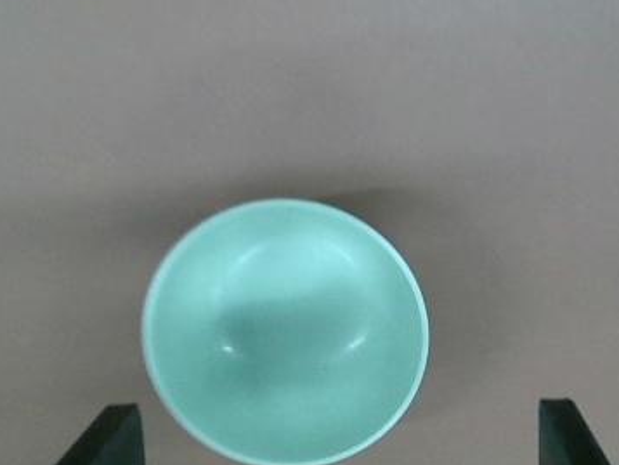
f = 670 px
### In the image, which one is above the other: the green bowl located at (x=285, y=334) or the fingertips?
the green bowl located at (x=285, y=334)

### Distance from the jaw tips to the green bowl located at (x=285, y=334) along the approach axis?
0.197 meters

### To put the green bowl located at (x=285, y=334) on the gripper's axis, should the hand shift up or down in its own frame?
down

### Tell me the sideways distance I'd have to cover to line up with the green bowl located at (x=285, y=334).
0.042 meters left

